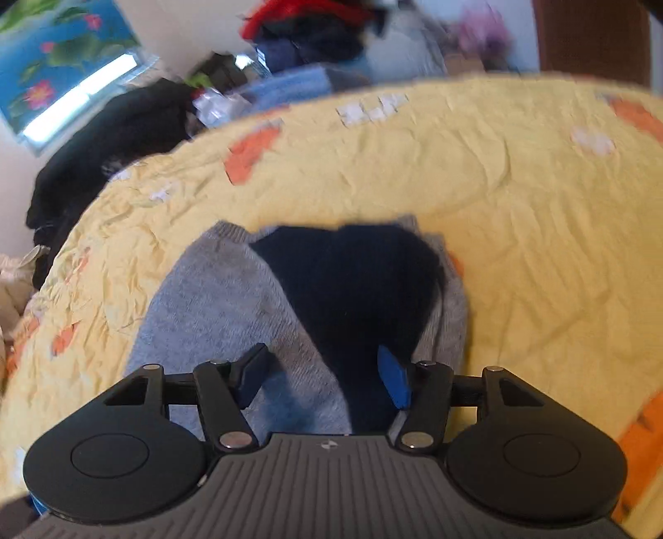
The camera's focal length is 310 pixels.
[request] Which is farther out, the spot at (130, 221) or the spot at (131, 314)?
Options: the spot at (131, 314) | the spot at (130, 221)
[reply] the spot at (130, 221)
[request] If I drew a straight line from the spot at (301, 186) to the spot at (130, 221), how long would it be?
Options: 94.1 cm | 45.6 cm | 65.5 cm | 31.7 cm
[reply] 31.7 cm
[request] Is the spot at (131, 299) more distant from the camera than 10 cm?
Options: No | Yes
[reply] Yes
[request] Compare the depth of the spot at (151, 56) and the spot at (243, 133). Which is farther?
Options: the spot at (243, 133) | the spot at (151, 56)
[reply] the spot at (151, 56)
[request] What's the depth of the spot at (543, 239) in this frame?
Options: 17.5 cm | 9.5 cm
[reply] 17.5 cm
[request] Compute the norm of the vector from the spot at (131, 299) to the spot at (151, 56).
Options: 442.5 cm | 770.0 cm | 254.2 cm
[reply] 254.2 cm
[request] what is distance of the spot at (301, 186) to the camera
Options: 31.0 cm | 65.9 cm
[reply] 31.0 cm
